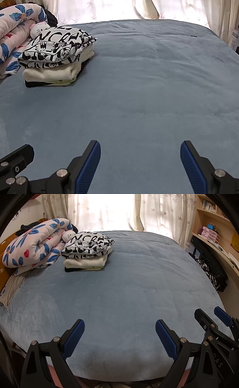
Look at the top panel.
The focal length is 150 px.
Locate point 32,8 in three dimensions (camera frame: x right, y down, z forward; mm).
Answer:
(-613, -594, 767)

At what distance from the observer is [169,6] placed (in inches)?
44.34

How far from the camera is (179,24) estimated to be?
107.7 centimetres

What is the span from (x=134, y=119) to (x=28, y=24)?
99.4 cm

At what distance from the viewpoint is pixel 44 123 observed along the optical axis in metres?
0.422

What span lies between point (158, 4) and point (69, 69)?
1.039 metres

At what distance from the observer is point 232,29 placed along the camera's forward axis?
3.377 ft

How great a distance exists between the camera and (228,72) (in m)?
0.550

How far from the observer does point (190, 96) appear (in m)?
0.458

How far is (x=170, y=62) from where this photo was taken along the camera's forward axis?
629mm

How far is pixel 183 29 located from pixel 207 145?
96.8 cm

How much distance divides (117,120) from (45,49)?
0.418 meters

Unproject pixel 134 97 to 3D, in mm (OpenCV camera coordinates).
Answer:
(49, 1, 481)

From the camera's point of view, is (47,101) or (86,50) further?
(86,50)

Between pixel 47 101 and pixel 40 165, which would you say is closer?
pixel 40 165

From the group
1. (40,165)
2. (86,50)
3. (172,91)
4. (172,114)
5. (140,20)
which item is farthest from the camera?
(140,20)

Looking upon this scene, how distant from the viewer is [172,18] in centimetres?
119.2

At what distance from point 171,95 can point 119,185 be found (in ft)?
1.059

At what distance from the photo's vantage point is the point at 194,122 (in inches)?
14.80

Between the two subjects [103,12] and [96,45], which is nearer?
[96,45]

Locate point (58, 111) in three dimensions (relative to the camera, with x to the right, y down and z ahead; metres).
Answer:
(-0.197, 0.045, 0.456)

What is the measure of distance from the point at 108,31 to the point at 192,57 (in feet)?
1.992

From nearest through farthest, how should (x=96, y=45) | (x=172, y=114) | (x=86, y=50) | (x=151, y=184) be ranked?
(x=151, y=184) < (x=172, y=114) < (x=86, y=50) < (x=96, y=45)
